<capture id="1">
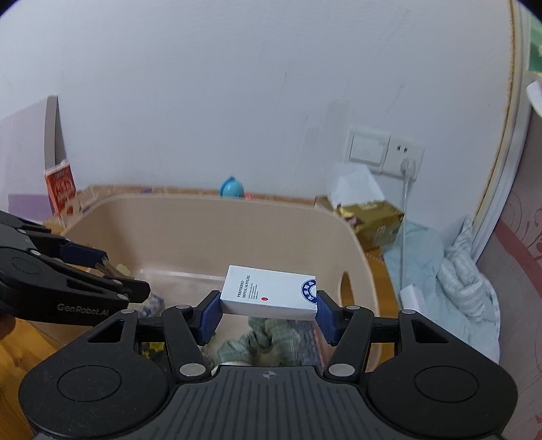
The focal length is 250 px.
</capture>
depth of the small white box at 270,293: 0.137 m
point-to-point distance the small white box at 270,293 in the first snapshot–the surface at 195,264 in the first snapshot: 0.215 m
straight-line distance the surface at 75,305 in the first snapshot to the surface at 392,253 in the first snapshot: 0.506 m
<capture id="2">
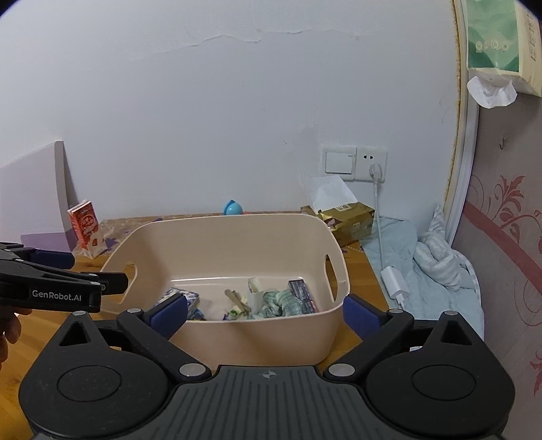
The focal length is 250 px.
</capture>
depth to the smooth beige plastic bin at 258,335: 0.222 m
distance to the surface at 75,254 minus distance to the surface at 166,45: 0.073 m
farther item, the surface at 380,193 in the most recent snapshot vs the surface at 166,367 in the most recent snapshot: the surface at 380,193 in the most recent snapshot
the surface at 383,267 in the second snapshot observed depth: 0.515 m
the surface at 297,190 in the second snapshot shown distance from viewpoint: 0.644 m
